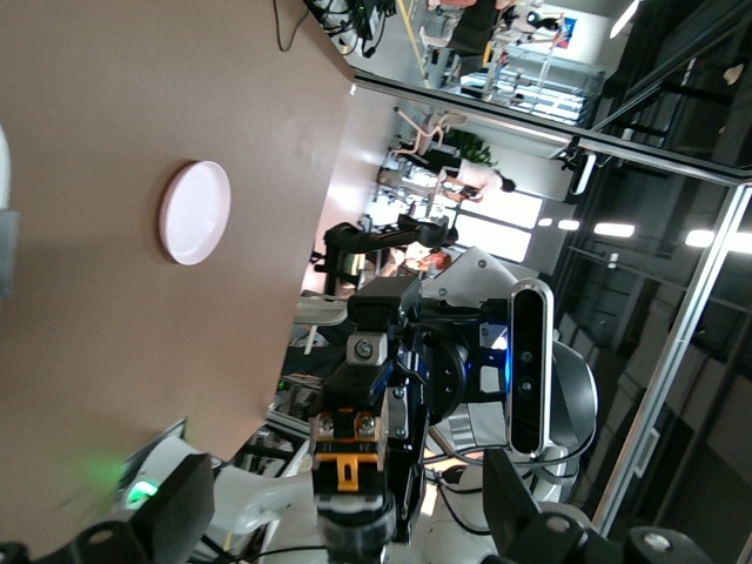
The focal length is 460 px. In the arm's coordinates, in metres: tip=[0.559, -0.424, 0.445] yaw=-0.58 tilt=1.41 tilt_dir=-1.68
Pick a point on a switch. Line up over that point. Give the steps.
Switch: at (347, 452)
Where the gripper would land: left of the image
Error right in the image ≈ 0.004 m
Error up in the image ≈ -0.069 m
Image right, in the arm's axes = (cos(yaw), sin(yaw)) = (cos(-0.58), sin(-0.58)) = (0.836, -0.548)
Image up, in the arm's axes = (-sin(yaw), cos(yaw)) = (0.548, 0.836)
Move = error right × image right + error up × image up = 0.004 × (0.836, -0.548) + (-0.069) × (0.548, 0.836) = (-0.034, -0.060) m
Target = tip + move = (0.559, -0.424) + (-0.034, -0.060) = (0.525, -0.484) m
Length of the move = √((-0.034)² + (-0.060)²) = 0.069 m
Lined up already (within 0.02 m)? 0.069 ≥ 0.02, so no
